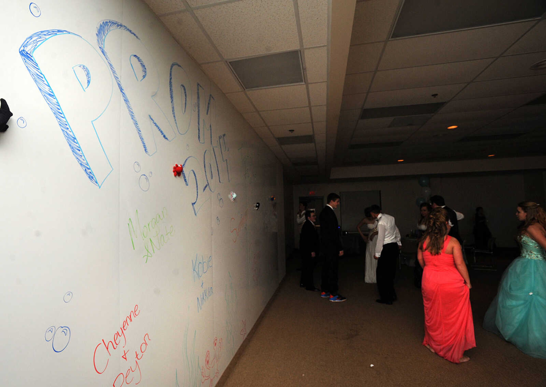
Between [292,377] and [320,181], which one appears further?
[320,181]

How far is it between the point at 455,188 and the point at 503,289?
7766mm

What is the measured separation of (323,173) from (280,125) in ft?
16.0

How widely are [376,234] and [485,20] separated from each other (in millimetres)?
3368

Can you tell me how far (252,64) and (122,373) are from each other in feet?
6.96

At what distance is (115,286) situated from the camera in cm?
114

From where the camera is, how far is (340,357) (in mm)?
2678

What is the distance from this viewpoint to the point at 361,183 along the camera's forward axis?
1036 centimetres

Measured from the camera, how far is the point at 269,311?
397 centimetres

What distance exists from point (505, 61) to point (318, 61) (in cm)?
201

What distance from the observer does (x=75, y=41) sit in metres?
1.00

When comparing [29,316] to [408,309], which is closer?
[29,316]

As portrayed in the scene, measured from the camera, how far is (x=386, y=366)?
2504mm

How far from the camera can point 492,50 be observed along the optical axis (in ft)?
8.25

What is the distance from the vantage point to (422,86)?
126 inches

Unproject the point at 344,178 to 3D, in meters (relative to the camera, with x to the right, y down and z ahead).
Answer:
(2.39, -0.49, 9.22)

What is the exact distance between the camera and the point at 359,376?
237 centimetres

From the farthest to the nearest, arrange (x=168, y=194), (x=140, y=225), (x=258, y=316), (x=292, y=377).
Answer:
(x=258, y=316)
(x=292, y=377)
(x=168, y=194)
(x=140, y=225)

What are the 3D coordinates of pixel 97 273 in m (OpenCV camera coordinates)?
(-0.67, 0.30, 1.05)

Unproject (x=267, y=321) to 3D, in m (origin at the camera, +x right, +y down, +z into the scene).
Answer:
(-0.07, 1.67, 3.60)

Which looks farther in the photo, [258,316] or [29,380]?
[258,316]

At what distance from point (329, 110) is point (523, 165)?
306 inches

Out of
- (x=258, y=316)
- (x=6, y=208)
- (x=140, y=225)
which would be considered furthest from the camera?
(x=258, y=316)
